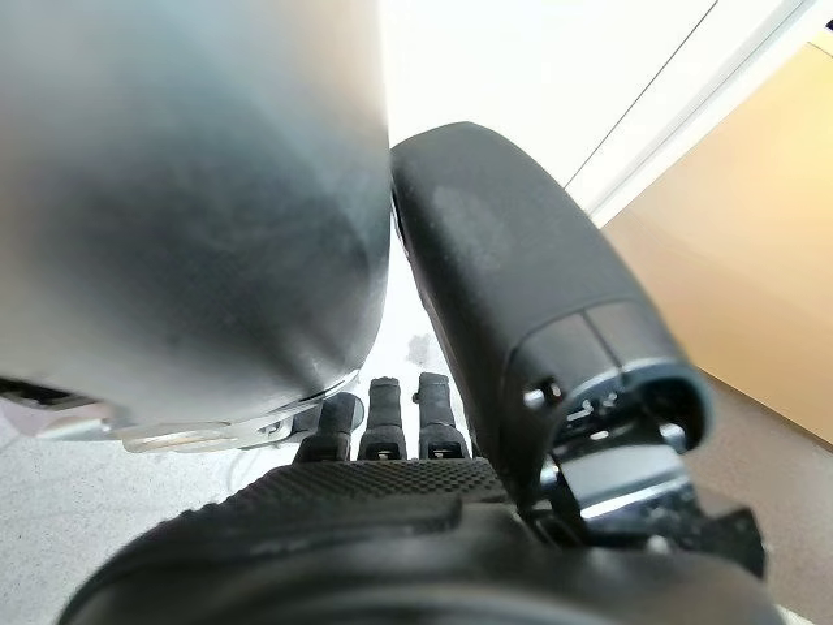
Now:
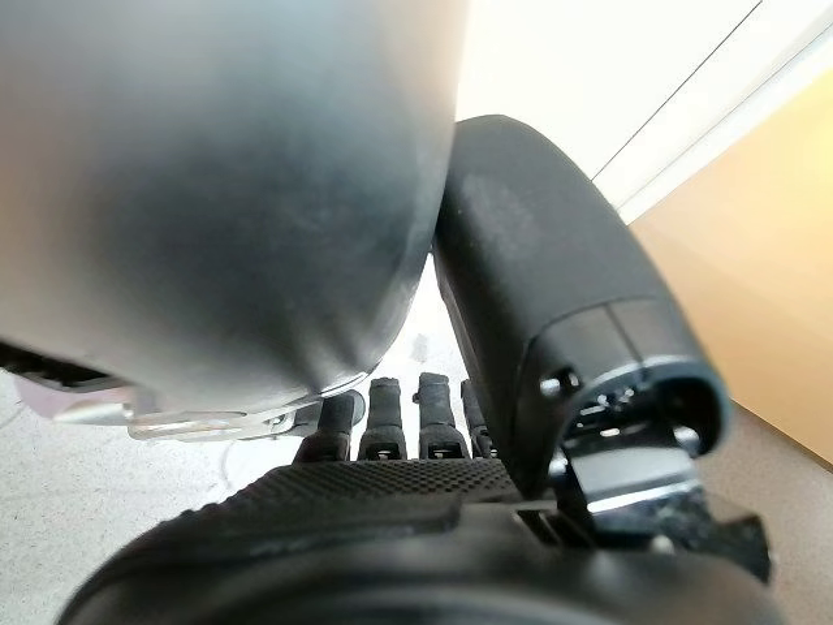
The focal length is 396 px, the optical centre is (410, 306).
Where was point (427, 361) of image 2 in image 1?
[426, 361]
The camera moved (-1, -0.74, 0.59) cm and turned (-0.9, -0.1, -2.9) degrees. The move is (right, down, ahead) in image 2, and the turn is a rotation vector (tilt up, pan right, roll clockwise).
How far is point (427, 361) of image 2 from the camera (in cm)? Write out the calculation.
Same point in image 1: (426, 361)
Lens distortion: small
Without the rotation = (426, 361) rotated by (0.9, 0.1, 2.9) degrees = (424, 355)
Shift in y = 355 − 361 = -6 px, too small to triangulate
Depth by eye ≈ 76.1 cm
